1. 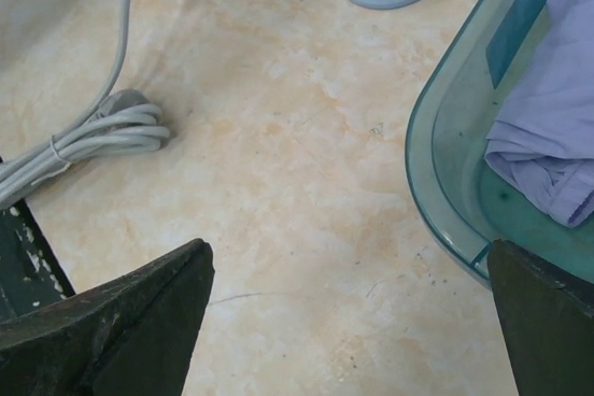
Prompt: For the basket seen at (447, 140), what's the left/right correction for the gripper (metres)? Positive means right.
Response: 0.053

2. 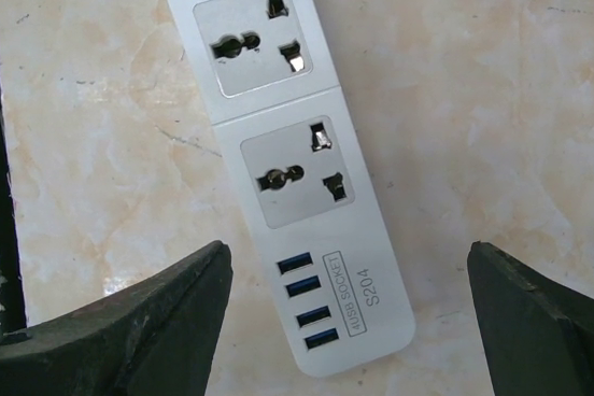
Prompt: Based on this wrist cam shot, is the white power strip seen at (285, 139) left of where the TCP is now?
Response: Yes

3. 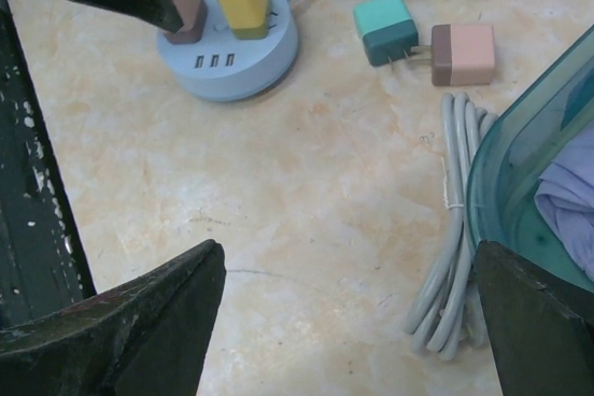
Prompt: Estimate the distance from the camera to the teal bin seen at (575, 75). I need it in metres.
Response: 0.263

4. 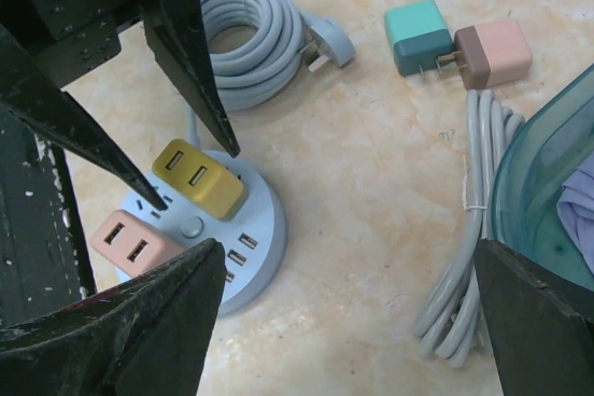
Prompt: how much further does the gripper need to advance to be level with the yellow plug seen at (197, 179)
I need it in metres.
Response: 0.089

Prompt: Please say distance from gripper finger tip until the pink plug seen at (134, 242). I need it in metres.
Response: 0.154

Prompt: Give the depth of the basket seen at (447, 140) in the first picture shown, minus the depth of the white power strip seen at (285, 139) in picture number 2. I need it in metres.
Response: 0.109

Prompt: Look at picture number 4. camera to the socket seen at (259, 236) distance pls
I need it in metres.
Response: 0.289

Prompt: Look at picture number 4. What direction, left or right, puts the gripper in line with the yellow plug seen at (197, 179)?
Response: left

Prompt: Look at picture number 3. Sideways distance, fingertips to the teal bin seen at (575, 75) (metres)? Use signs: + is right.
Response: 0.124

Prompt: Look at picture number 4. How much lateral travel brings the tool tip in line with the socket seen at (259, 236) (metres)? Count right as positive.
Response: -0.062

